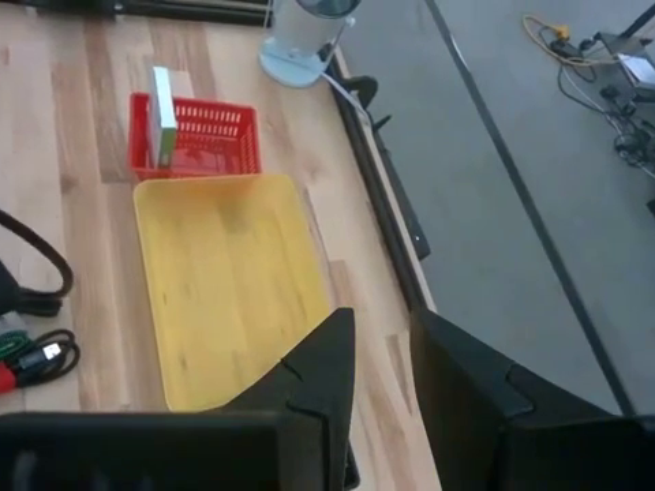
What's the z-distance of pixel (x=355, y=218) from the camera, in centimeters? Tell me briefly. The camera sees pixel (x=355, y=218) at a depth of 64.8 cm.
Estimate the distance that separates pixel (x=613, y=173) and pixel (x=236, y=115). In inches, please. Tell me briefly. The segment joining pixel (x=613, y=173) and pixel (x=236, y=115) has a length of 99.6 in.
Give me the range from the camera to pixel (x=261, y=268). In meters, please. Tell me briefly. Pixel (x=261, y=268) has a depth from the camera of 0.566 m.
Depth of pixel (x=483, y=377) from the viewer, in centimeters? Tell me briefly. Looking through the camera, pixel (x=483, y=377) is about 6.9 cm away.
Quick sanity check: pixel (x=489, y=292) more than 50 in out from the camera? Yep
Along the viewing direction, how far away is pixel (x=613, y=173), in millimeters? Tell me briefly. The camera is separated from pixel (x=613, y=173) by 2427 mm.
